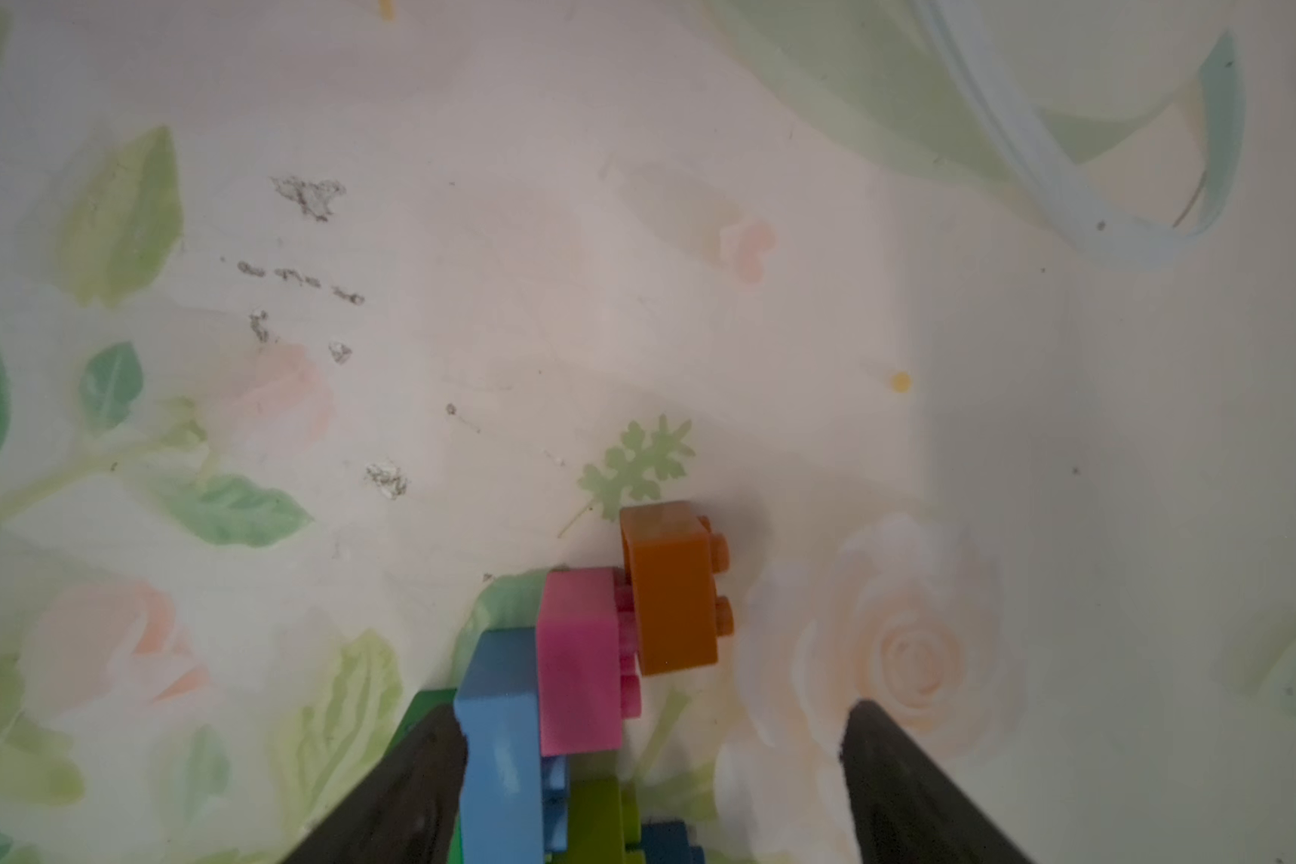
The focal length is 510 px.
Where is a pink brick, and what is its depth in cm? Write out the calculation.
Pixel: (578, 626)
Endpoints: (537, 663), (620, 660)
Apparent size = √((620 - 537)² + (663 - 660)²) = 83 px
Physical size ≈ 2.0 cm
Distance from the camera = focal length × physical size / apparent size = 510 × 2.0 / 83 = 12.3 cm
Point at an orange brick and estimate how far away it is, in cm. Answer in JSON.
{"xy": [674, 554], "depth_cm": 12.2}
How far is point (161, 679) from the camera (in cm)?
14.4
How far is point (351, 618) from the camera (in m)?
0.149
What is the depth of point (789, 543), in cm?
16.1
